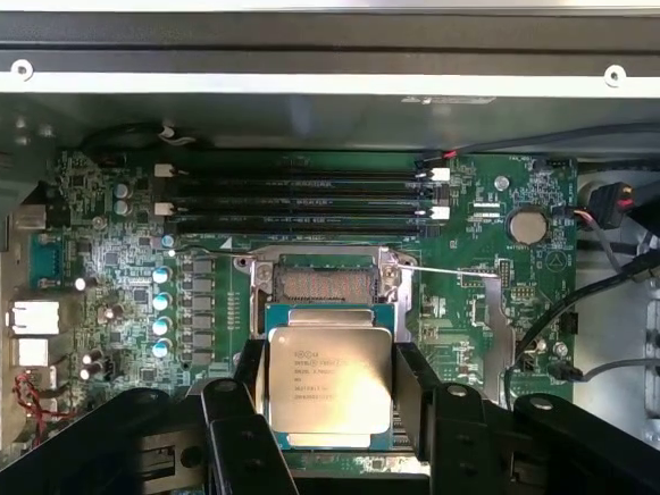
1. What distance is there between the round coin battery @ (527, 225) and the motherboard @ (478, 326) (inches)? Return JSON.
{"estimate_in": 2.5}
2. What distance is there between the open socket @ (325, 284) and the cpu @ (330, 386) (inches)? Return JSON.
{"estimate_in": 4.6}
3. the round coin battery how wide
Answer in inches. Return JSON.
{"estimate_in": 0.9}
